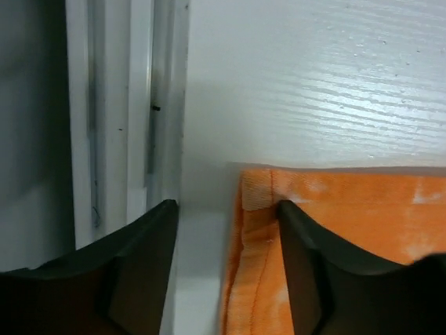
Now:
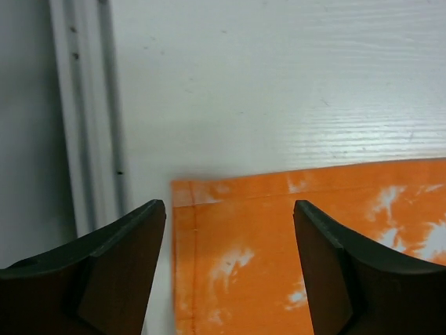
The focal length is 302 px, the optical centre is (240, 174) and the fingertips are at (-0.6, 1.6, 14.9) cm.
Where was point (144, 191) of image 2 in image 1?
[197, 172]
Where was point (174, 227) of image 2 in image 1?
[238, 236]
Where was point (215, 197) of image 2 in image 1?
[304, 196]
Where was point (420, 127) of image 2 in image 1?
out of view
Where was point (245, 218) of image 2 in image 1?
[336, 227]
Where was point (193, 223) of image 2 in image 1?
[267, 232]
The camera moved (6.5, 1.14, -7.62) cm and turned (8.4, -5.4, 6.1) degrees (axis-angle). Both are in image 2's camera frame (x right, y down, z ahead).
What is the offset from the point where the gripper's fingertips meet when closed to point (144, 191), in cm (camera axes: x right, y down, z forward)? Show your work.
In image 1: (197, 172)
Lens distortion: small
With the camera's turn undone = (197, 172) rotated by (-8.4, 5.4, -6.1) degrees = (228, 219)
Parallax in x = 228 - 144 = 84 px
Pixels from centre = 228 - 240 = -12 px
Depth = (focal length * move right - pixels from centre * move ahead) / parallax = (302 * 6.5 - (-12) * (-7.62)) / 84 = (1963 - 91.44) / 84 = 1871.56 / 84 = 22.3 cm
Right of the camera = (x - centre x) * depth / focal length = (144 - 240) * 22.3 / 302 = -7.1 cm
Down from the camera = (y - centre y) * depth / focal length = (191 - 174) * 22.3 / 302 = 1.3 cm
From the fingertips = (right, down, depth) - fingertips = (-7.1, 1.3, 22.3) - (-0.6, 1.6, 14.9) = (-6.5, -0.3, 7.4) cm
Between the fingers? no
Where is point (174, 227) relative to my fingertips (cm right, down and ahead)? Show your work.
In image 1: (238, 236)
Lens distortion: small
With the camera's turn undone = (238, 236) rotated by (-8.4, 5.4, -6.1) degrees = (276, 283)
Parallax in x = 276 - 174 = 102 px
Pixels from centre = 276 - 240 = 36 px
Depth = (focal length * move right - pixels from centre * move ahead) / parallax = (302 * 6.5 - 36 * (-7.62)) / 102 = (1963 - (-274.32)) / 102 = 2237.32 / 102 = 21.9 cm
Right of the camera = (x - centre x) * depth / focal length = (174 - 240) * 21.9 / 302 = -4.8 cm
Down from the camera = (y - centre y) * depth / focal length = (227 - 174) * 21.9 / 302 = 3.8 cm
From the fingertips = (right, down, depth) - fingertips = (-4.8, 3.8, 21.9) - (-0.6, 1.6, 14.9) = (-4.2, 2.2, 7.0) cm
Between the fingers? no
